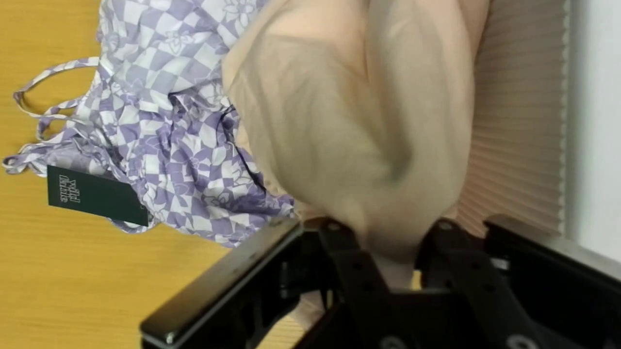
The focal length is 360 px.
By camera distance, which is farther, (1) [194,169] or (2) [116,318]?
(2) [116,318]

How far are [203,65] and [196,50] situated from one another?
0.034 feet

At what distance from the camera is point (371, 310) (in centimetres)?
7.8

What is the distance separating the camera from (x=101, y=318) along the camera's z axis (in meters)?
0.348

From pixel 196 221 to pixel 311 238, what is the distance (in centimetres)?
16.8

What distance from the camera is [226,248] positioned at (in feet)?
1.059

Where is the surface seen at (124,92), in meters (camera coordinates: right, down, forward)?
(-0.131, -0.059, 0.253)

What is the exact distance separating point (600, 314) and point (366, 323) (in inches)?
2.76

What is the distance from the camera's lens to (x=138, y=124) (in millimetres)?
260

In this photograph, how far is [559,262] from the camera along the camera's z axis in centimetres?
10.4

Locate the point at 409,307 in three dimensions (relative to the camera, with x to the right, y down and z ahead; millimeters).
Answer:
(24, 33, 87)

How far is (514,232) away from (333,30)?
0.100 meters

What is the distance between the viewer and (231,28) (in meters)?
0.227

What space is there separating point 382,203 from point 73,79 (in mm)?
309

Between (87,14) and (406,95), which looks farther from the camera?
(87,14)

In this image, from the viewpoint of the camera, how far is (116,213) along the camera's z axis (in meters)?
0.311

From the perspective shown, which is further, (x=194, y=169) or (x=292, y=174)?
(x=194, y=169)

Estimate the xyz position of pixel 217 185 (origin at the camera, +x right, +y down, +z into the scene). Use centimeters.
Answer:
(-7.1, 0.8, 27.5)

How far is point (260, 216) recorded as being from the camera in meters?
0.277

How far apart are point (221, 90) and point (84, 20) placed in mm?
155

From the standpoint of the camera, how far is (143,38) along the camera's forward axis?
0.241m

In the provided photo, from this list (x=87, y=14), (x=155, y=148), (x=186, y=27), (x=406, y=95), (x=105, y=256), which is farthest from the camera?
(x=105, y=256)

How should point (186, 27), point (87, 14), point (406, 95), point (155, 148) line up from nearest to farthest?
1. point (406, 95)
2. point (186, 27)
3. point (155, 148)
4. point (87, 14)
